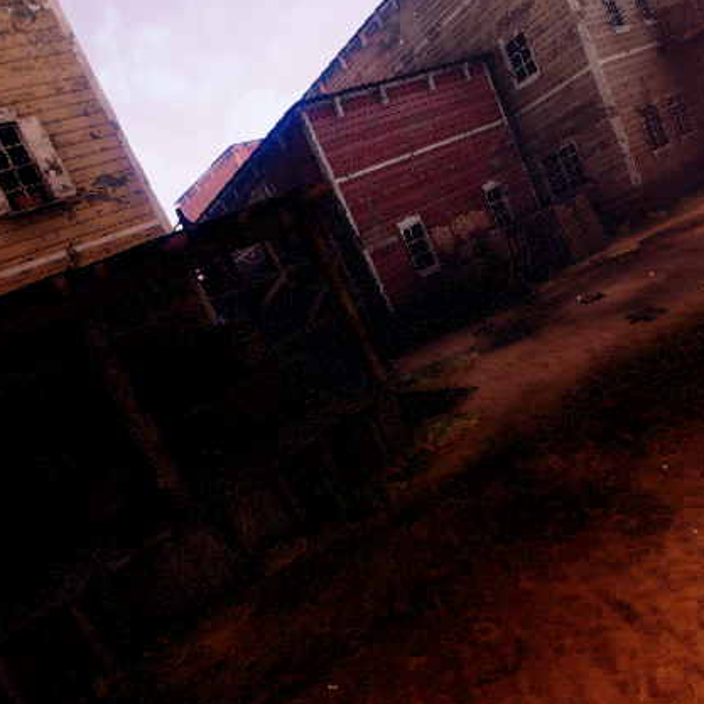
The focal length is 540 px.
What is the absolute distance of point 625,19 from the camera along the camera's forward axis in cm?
1882

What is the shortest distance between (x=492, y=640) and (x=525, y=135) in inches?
765

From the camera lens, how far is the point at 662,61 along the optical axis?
65.3 ft

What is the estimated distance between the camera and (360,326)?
7.39 metres

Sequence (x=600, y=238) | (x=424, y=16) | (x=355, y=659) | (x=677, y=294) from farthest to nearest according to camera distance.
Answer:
(x=424, y=16)
(x=600, y=238)
(x=677, y=294)
(x=355, y=659)

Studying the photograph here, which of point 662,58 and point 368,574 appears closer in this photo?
point 368,574

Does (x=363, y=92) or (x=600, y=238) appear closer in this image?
(x=363, y=92)

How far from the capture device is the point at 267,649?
435 centimetres

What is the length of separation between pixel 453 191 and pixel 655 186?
6.36 m

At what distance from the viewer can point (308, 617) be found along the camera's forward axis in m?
4.57

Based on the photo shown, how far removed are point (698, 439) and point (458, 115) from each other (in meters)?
15.7

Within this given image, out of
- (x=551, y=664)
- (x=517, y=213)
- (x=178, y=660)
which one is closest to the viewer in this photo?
(x=551, y=664)

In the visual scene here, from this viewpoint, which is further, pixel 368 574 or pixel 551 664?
pixel 368 574

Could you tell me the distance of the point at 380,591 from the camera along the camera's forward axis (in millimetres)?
4482

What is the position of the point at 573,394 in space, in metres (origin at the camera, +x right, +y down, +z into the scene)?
(2.73, 0.57, 7.03)

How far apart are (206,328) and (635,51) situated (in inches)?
674

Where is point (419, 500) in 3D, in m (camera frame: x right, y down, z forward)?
(0.72, 1.66, 5.91)

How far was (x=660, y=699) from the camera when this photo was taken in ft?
8.62

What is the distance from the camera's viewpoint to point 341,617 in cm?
436

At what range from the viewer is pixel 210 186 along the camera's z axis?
38.3 metres

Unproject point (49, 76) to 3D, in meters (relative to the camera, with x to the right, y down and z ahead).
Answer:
(-5.24, -4.70, 9.34)

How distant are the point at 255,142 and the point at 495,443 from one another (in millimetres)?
34913

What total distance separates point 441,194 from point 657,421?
42.6ft
